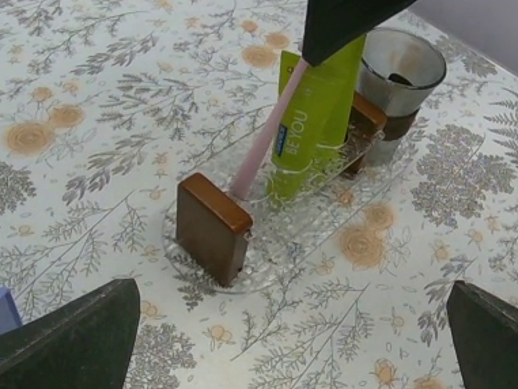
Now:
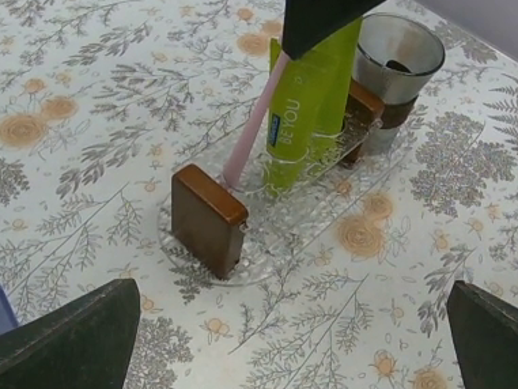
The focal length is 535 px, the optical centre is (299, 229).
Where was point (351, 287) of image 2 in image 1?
[352, 296]
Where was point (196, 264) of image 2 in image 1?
[200, 271]
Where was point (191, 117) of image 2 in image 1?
[195, 127]
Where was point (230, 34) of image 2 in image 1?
[235, 46]
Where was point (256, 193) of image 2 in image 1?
[260, 202]
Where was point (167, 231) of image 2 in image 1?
[172, 239]
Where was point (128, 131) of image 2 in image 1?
[134, 139]
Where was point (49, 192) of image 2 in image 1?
[56, 199]
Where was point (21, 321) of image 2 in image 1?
[25, 324]
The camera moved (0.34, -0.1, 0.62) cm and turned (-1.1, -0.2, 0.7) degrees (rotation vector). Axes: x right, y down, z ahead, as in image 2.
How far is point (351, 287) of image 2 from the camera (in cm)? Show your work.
In image 1: (352, 296)
Lens distortion: small
Without the rotation = (352, 296) rotated by (1.1, 0.2, -0.7) degrees = (355, 285)
Parallax in x = 355 - 351 = 4 px, too small to triangulate
Estimated depth ~ 44.5 cm
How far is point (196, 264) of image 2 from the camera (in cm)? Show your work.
In image 1: (200, 271)
Lens distortion: small
Without the rotation = (200, 271) rotated by (1.1, 0.2, -0.7) degrees = (203, 262)
Parallax in x = 203 - 196 = 7 px, too small to triangulate
Estimated depth ~ 42.9 cm
